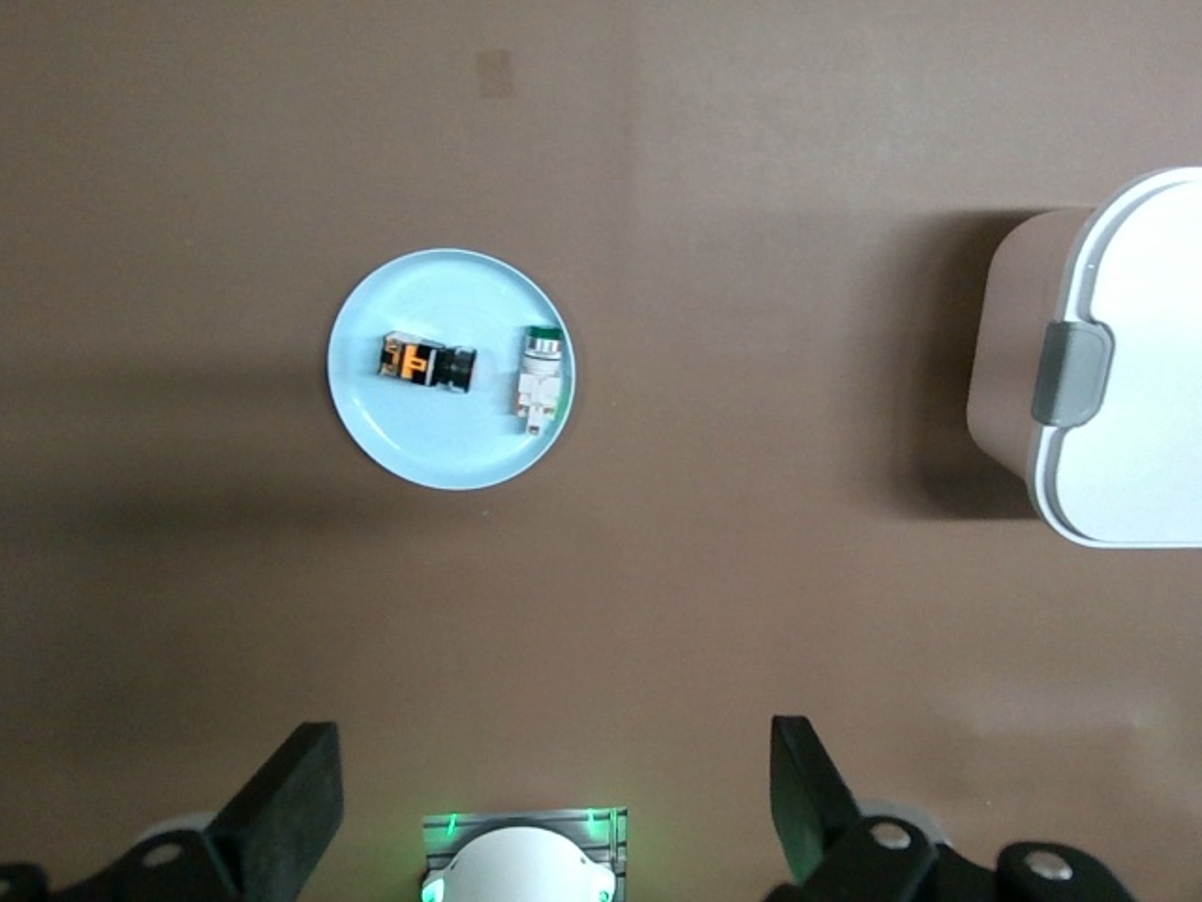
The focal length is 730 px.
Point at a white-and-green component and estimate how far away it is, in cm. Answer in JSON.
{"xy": [538, 374], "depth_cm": 54.1}
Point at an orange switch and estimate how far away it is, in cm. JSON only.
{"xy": [417, 363], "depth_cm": 53.6}
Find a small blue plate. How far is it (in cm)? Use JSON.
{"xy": [423, 435], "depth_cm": 57.9}
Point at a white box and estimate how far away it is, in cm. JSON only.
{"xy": [1107, 374], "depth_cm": 44.4}
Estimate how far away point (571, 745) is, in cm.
68.1
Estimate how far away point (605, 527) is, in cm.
61.7
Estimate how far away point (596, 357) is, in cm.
57.4
